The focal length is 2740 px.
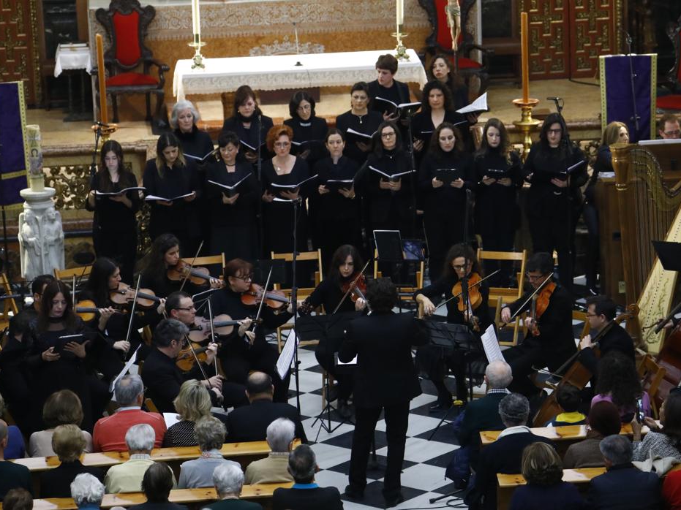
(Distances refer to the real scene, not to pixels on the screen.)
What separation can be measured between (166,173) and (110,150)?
47cm

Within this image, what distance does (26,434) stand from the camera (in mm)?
16852

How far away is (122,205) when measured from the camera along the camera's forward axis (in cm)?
2168

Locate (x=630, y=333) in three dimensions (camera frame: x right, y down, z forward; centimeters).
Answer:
(201, 54, 1888)

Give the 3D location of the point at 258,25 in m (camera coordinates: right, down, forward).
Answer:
(-0.92, -2.57, 30.71)

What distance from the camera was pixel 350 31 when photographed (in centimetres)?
3092

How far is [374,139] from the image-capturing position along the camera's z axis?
845 inches

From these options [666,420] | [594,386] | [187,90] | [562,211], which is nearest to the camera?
[666,420]

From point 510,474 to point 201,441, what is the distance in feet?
5.07

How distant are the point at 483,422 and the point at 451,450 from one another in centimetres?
245

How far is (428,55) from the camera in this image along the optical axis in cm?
3112

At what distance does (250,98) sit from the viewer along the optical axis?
73.1 feet

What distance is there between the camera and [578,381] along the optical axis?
16652 millimetres

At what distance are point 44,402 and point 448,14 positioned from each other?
1457cm

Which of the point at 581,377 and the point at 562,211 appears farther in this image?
the point at 562,211

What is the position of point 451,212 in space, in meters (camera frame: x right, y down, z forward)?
(0.88, -0.34, 21.69)

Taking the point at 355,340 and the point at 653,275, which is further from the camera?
the point at 653,275

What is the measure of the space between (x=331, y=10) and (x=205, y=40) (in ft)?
4.80

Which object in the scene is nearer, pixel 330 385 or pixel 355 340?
pixel 355 340

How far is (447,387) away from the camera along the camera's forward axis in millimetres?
18914

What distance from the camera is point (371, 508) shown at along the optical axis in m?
15.7

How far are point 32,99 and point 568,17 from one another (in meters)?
6.76

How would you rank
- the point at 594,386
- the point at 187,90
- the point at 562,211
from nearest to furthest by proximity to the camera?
the point at 594,386, the point at 562,211, the point at 187,90
